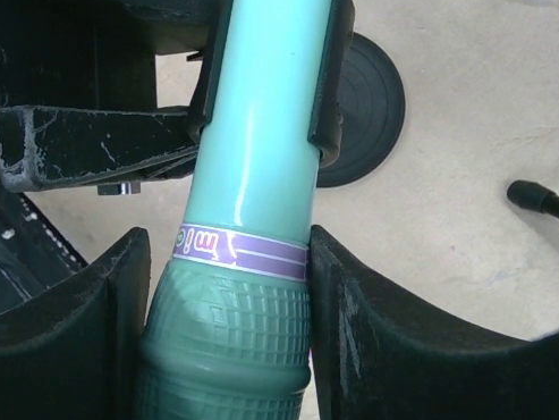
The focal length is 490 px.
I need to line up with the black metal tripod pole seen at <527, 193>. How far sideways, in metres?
0.192 metres right
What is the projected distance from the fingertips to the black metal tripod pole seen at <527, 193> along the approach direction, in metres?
about 0.110 metres
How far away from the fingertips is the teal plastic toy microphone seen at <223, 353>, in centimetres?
about 4.7 centimetres
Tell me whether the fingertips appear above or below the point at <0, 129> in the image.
below
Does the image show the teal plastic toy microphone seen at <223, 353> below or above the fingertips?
below
